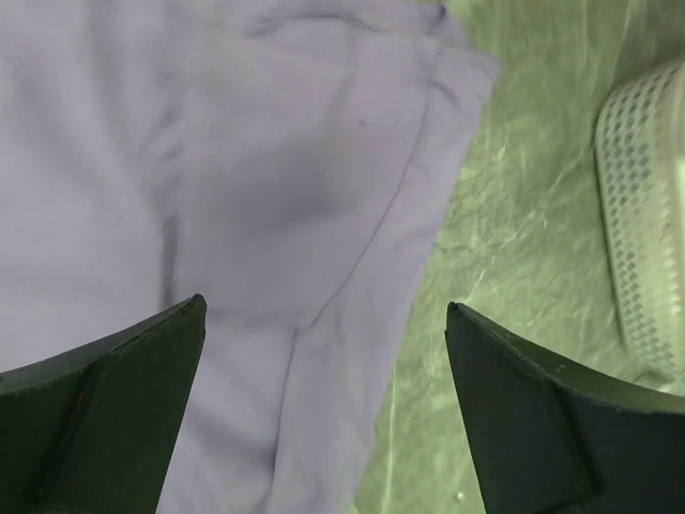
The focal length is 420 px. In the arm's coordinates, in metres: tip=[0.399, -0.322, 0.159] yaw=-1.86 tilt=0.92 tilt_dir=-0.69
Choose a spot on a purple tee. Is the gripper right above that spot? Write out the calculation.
Purple tee: at (269, 214)
Spot straight below the gripper: (238, 276)
Gap right in the picture ≈ 0.020 m
Gap up in the picture ≈ 0.039 m
Picture right, in the arm's axes = (cos(yaw), sin(yaw)) = (cos(-1.86), sin(-1.86)) = (-0.285, -0.958)
Picture up, in the arm's axes = (-sin(yaw), cos(yaw)) = (0.958, -0.285)
Move = gap right * picture right + gap up * picture up = 0.020 * (-0.285, -0.958) + 0.039 * (0.958, -0.285) = (0.032, -0.030) m
Goal = tip + move = (0.399, -0.322) + (0.032, -0.030) = (0.431, -0.352) m
Length of the move = sqrt(0.032^2 + (-0.030)^2) = 0.044 m
Lined up (within 0.02 m)? 0.044 >= 0.02, so no
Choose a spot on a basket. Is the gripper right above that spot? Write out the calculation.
Basket: at (642, 214)
Spot straight below the gripper: (238, 276)
Gap right in the picture ≈ 0.357 m
Gap up in the picture ≈ 0.047 m
Picture right, in the arm's axes = (cos(yaw), sin(yaw)) = (cos(-1.86), sin(-1.86)) = (-0.285, -0.958)
Picture up, in the arm's axes = (-sin(yaw), cos(yaw)) = (0.958, -0.285)
Move = gap right * picture right + gap up * picture up = 0.357 * (-0.285, -0.958) + 0.047 * (0.958, -0.285) = (-0.057, -0.355) m
Goal = tip + move = (0.399, -0.322) + (-0.057, -0.355) = (0.342, -0.677) m
Length of the move = sqrt((-0.057)^2 + (-0.355)^2) = 0.360 m
Lined up (within 0.02 m)? 0.360 >= 0.02, so no
